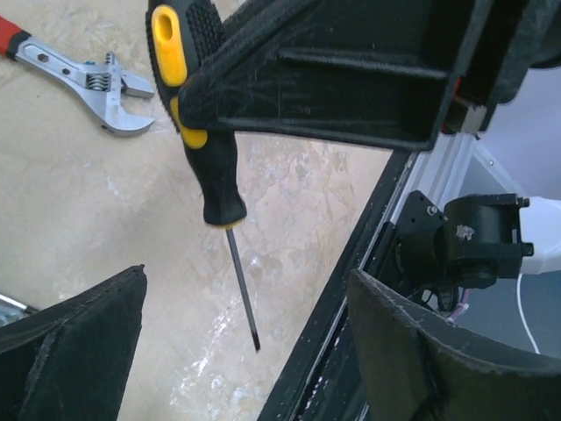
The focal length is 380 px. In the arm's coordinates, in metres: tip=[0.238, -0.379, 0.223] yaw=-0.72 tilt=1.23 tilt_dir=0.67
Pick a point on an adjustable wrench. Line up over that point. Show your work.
Adjustable wrench: at (99, 82)
Going straight down, the gripper lands at: (147, 315)
Gap right in the image ≈ -0.069 m
Gap up in the image ≈ 0.202 m
Image right, in the arm's axes = (cos(yaw), sin(yaw)) = (cos(-0.72), sin(-0.72)) = (0.752, -0.659)
Image up, in the arm's axes = (-sin(yaw), cos(yaw)) = (0.659, 0.752)
Move = gap right × image right + gap up × image up = -0.069 × (0.752, -0.659) + 0.202 × (0.659, 0.752) = (0.081, 0.197) m
Goal = tip + move = (0.238, -0.379) + (0.081, 0.197) = (0.319, -0.182) m
Distance to move = √(0.081² + 0.197²) = 0.213 m
Lined up already (within 0.02 m)? 0.213 ≥ 0.02, so no
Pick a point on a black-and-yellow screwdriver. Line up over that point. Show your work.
Black-and-yellow screwdriver: at (182, 21)
Going straight down, the gripper lands at: (147, 315)
Gap right in the image ≈ -0.044 m (as if seen from straight overhead; perspective puts the point's pixel right of the landing spot)
Gap up in the image ≈ 0.064 m
Image right, in the arm's axes = (cos(yaw), sin(yaw)) = (cos(-0.72), sin(-0.72)) = (0.752, -0.659)
Image up, in the arm's axes = (-sin(yaw), cos(yaw)) = (0.659, 0.752)
Move = gap right × image right + gap up × image up = -0.044 × (0.752, -0.659) + 0.064 × (0.659, 0.752) = (0.009, 0.077) m
Goal = tip + move = (0.238, -0.379) + (0.009, 0.077) = (0.247, -0.302) m
Distance to move = √(0.009² + 0.077²) = 0.078 m
Lined up already (within 0.02 m)? 0.078 ≥ 0.02, so no
